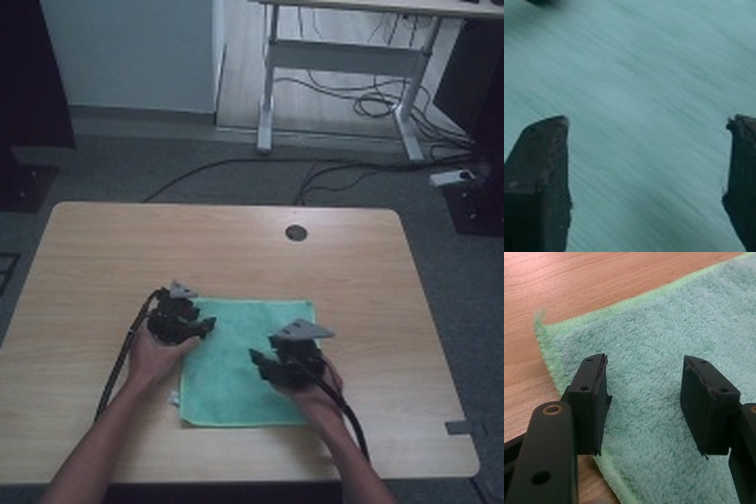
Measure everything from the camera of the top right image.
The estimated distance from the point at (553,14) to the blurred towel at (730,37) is 0.081 m.
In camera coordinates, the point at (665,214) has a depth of 0.142 m.
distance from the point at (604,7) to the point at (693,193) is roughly 0.100 m
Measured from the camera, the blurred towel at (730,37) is 0.187 m away.
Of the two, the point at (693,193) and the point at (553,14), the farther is the point at (553,14).
